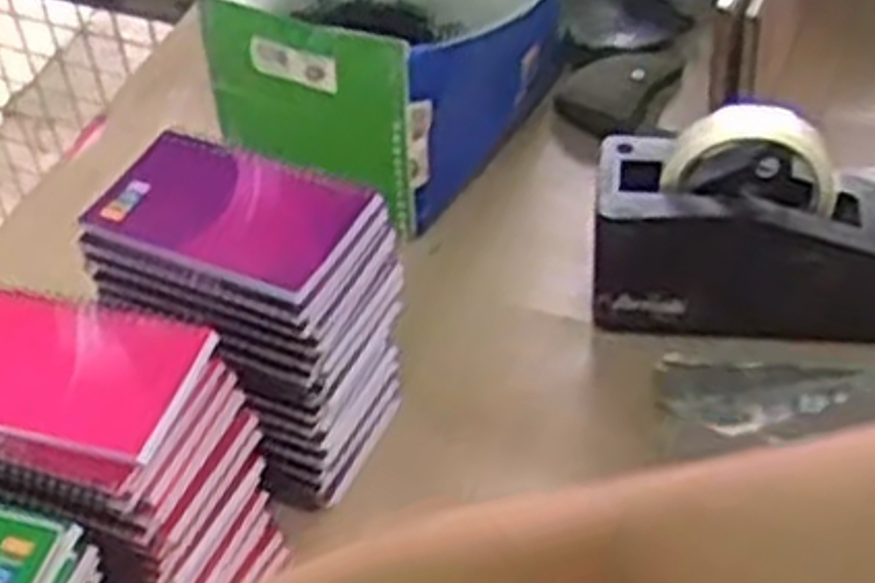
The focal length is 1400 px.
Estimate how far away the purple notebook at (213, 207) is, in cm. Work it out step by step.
Opposite edges: (80, 226), (384, 205)
Actual size ≈ 15.0 cm
Apparent size = √((384 − 80)² + (226 − 205)²) = 305 px
Depth = focal length × actual size ÷ apparent size = 1400 × 15.0 ÷ 305 = 68.9 cm
